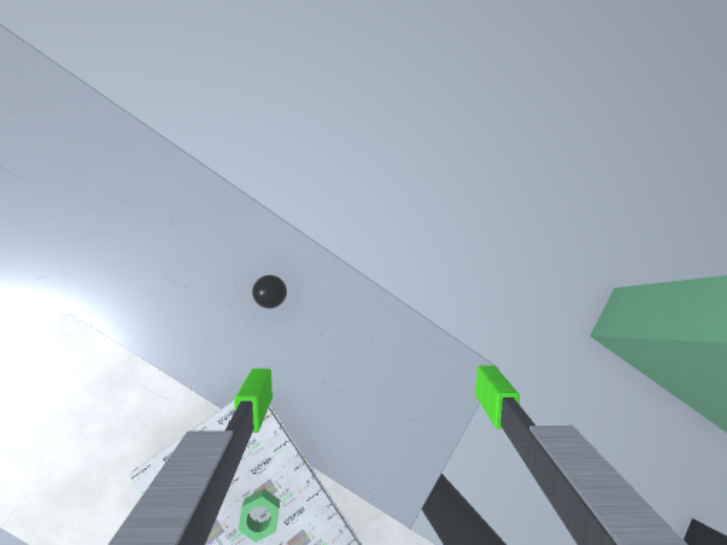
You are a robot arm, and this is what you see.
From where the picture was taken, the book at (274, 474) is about 16.5 inches away.
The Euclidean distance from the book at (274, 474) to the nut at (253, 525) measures 2.0 inches.
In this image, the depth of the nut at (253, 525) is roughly 15.7 inches.
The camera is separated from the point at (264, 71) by 48.0 inches.
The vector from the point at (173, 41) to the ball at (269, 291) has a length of 46.3 inches.
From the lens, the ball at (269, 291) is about 16.8 inches away.
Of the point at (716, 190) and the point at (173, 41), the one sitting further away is the point at (716, 190).
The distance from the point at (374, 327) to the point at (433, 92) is 43.3 inches.
